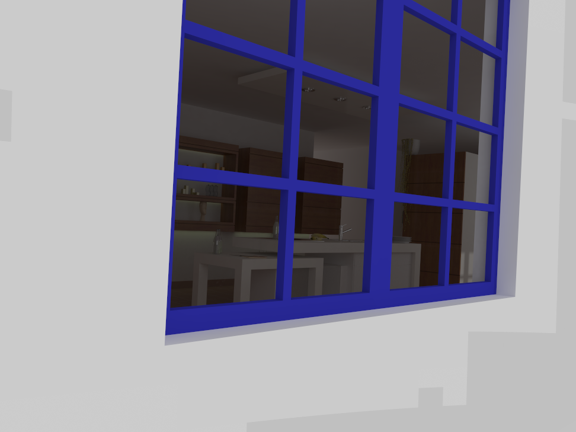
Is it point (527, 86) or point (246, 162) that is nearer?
point (527, 86)

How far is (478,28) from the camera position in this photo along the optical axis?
393 centimetres

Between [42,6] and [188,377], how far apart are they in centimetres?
79

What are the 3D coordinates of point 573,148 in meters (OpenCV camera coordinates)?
(1.46, -0.35, 2.69)

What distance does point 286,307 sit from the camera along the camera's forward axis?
146 cm

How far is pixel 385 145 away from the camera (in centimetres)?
175

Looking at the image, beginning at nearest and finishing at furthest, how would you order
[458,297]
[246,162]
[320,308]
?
1. [320,308]
2. [458,297]
3. [246,162]

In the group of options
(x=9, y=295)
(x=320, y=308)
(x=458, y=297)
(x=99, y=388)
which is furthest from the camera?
(x=458, y=297)

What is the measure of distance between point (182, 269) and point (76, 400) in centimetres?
626

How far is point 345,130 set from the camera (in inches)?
335

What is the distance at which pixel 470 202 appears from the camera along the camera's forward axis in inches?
84.6

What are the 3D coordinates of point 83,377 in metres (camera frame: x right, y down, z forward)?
(-0.39, 0.31, 0.99)

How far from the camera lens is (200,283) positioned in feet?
16.1

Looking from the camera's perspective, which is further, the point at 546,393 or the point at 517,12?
the point at 546,393

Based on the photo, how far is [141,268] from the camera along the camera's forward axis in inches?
42.1

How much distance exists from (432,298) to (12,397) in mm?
1479

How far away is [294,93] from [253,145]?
21.5ft

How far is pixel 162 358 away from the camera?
3.63ft

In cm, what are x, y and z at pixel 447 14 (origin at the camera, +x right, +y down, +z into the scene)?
(112, -142, 371)

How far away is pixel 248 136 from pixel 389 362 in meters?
6.48

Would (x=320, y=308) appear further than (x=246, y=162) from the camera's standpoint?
No

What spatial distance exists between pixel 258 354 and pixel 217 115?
21.3 feet

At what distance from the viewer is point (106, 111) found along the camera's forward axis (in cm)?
101
